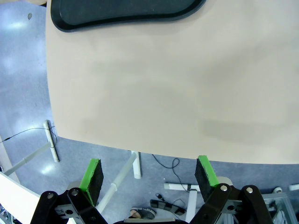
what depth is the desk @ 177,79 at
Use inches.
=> Roughly 9.0in.
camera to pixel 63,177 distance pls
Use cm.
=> That's 175.0cm.
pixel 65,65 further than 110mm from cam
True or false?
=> True
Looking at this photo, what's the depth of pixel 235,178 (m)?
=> I'd say 1.154m.
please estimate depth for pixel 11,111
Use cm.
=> Roughly 169.6cm.
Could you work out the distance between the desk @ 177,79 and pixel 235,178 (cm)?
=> Looks like 125.7cm.
